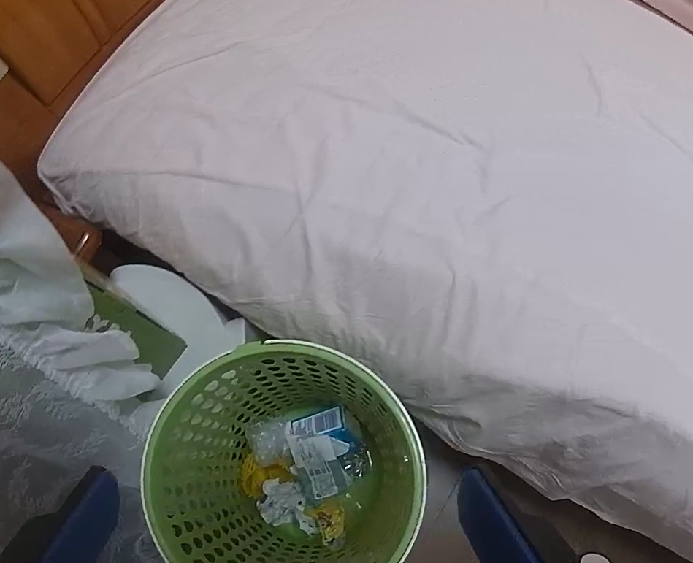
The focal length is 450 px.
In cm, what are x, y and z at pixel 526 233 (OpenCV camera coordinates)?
(19.6, -5.7, 46.3)

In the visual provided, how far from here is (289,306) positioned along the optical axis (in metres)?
0.490

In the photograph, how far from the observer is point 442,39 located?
1.945 ft

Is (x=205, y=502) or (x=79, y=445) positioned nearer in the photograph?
(x=79, y=445)

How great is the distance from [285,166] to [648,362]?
45.9 centimetres

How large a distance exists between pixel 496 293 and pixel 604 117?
0.340 meters

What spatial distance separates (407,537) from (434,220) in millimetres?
314

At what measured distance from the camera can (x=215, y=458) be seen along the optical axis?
0.509 meters

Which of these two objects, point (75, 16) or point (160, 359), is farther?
point (75, 16)

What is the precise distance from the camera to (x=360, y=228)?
47.7cm

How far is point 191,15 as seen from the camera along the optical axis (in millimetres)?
666

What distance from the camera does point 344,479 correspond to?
0.530 metres

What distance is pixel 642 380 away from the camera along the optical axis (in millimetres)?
389

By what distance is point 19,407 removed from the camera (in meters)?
0.287

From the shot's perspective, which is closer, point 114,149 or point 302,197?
point 302,197

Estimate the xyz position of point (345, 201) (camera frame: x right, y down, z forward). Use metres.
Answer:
(0.000, -0.088, 0.490)

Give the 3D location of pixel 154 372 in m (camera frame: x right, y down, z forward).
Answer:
(-0.224, 0.103, 0.486)

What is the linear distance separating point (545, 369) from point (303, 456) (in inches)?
12.11

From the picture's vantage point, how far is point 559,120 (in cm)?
52.6

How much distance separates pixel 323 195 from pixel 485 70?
0.311 metres

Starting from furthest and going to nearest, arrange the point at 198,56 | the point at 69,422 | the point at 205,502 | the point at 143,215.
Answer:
the point at 198,56 → the point at 143,215 → the point at 205,502 → the point at 69,422

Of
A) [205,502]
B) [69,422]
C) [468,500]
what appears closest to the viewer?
[468,500]

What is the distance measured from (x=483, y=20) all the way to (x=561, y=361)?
534 mm
